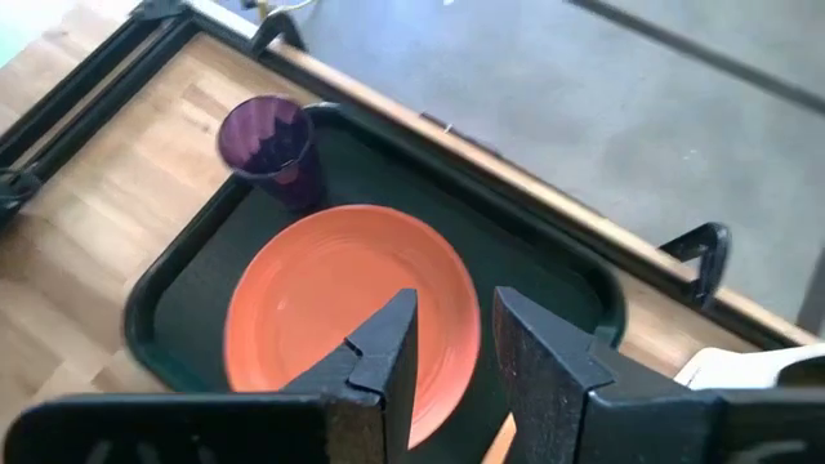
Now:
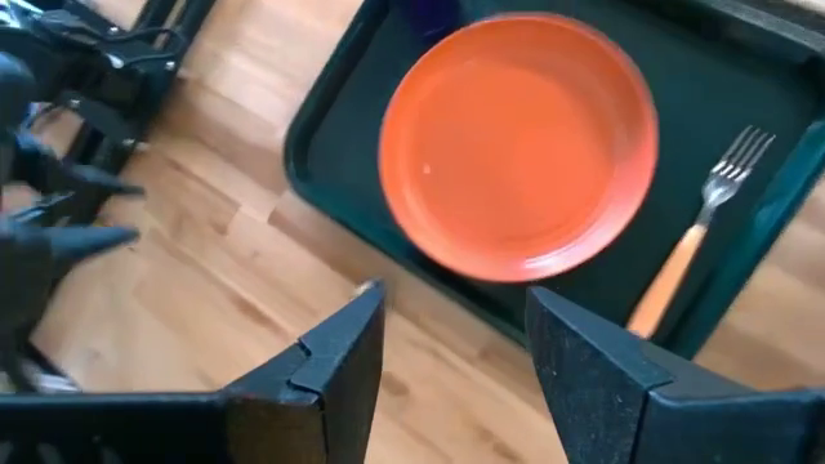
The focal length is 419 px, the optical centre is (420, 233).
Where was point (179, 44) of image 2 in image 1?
[30, 183]
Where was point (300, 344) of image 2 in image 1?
on the gripper
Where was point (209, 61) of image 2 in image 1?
[64, 201]
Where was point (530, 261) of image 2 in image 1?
hidden
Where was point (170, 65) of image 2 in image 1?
[13, 204]
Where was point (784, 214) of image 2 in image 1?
hidden
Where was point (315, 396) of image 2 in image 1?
on the gripper
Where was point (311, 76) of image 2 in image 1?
[173, 230]
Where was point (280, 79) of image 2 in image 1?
[140, 228]
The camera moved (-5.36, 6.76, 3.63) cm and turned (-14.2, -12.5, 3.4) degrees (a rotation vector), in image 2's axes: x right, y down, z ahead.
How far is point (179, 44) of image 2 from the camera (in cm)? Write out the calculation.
Same point in image 1: (30, 183)
Lens distortion: small
Without the rotation = (30, 183) rotated by (14.2, 12.5, -3.4) degrees = (155, 108)
Shift in y = 108 − 44 = 64 px
Pixels from centre = 108 − 233 = -125 px
Depth = (focal length × move down − pixels from centre × move ahead) ÷ shift = (419 × 6.76 − (-125) × 3.63) ÷ 64 = (2832.44 − (-453.75)) ÷ 64 = 3286.19 ÷ 64 = 51.3 cm
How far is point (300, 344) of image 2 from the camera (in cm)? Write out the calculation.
Same point in image 1: it moves with the camera, so can't triangulate
Depth ≈ 7.2 cm
